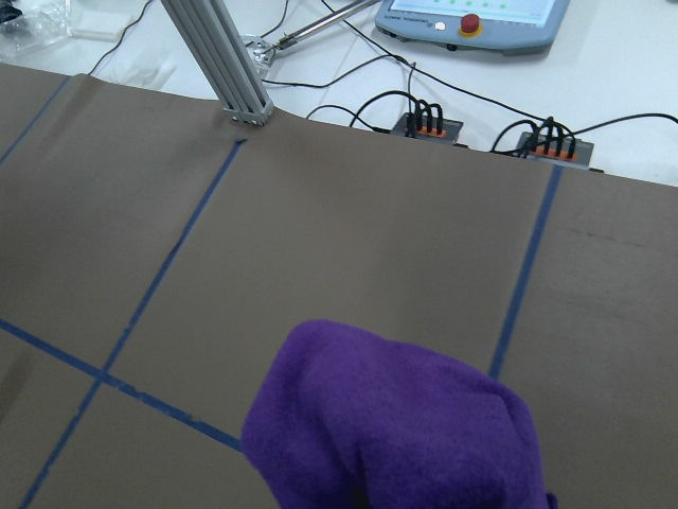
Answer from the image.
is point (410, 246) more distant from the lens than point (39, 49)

No

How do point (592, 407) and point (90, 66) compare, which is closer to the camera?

point (592, 407)

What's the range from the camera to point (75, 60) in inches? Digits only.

41.5

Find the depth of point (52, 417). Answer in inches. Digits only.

21.4

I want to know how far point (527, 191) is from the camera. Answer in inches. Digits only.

21.0

